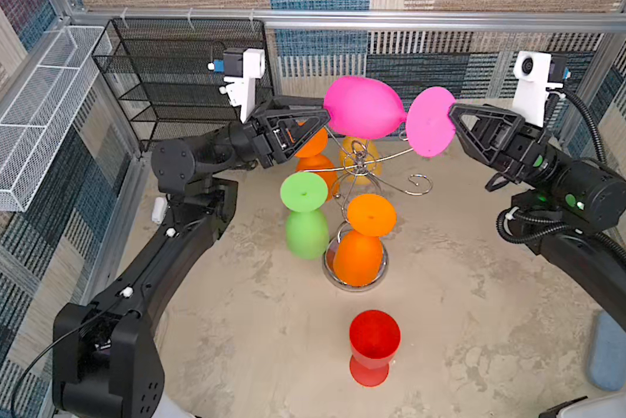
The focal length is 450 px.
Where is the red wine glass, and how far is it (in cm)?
(375, 336), 80.8 cm
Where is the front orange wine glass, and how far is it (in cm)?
(358, 259), 73.0 cm
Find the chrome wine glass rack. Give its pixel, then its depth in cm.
(357, 287), 96.5 cm
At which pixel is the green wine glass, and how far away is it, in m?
(307, 234), 0.775 m
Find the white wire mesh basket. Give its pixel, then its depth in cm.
(9, 168), 72.0 cm
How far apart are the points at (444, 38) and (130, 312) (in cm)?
89.0
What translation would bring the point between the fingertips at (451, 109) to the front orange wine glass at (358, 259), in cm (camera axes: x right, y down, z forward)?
-9.1, 20.7, 23.1
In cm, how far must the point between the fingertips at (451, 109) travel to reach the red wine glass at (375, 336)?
47.6
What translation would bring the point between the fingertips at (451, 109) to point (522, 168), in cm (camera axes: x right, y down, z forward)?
7.8, 6.6, -0.3
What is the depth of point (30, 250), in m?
0.84
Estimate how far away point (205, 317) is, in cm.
91.7
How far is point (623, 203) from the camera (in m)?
0.50
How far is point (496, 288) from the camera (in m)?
0.96
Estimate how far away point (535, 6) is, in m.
0.98
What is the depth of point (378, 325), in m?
0.75
